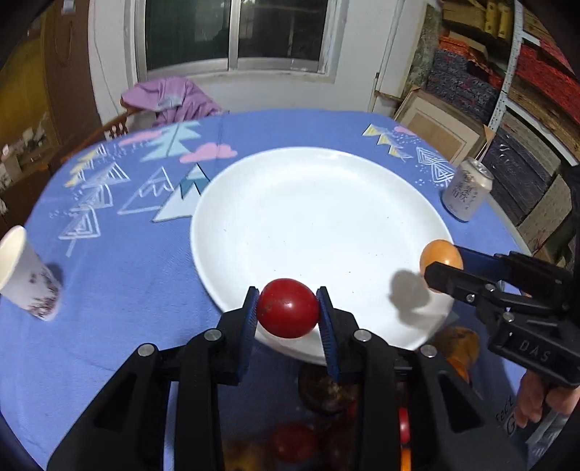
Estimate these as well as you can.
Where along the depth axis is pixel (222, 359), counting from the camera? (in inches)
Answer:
2.8 in
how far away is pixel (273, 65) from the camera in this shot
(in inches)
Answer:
39.3 in
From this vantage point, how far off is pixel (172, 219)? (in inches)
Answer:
8.6 in
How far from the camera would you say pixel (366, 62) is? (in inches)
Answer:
38.1 in
